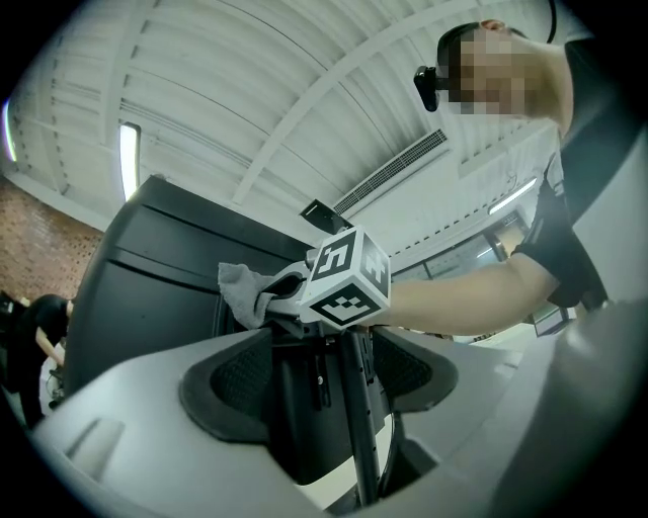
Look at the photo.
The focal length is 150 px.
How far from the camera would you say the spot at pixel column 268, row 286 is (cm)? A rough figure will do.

24

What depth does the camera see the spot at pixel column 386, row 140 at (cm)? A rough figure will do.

128

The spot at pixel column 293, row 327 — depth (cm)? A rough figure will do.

24

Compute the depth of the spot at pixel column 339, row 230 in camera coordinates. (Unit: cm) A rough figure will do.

57

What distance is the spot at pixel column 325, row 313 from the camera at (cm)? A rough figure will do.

15

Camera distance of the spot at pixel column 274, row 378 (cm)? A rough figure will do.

27

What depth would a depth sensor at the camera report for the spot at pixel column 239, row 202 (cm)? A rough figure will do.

159

